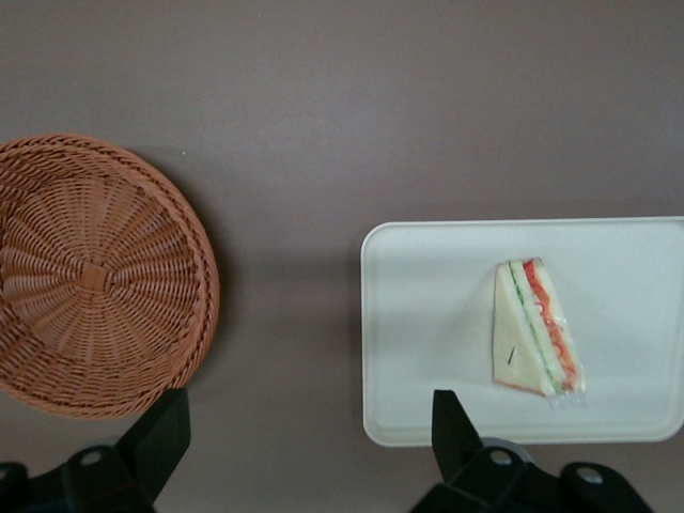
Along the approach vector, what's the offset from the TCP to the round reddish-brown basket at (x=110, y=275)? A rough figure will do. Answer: 29 cm from the fingertips.
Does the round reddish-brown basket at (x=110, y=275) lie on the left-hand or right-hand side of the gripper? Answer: That's left.
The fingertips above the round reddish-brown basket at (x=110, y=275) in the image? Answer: No.
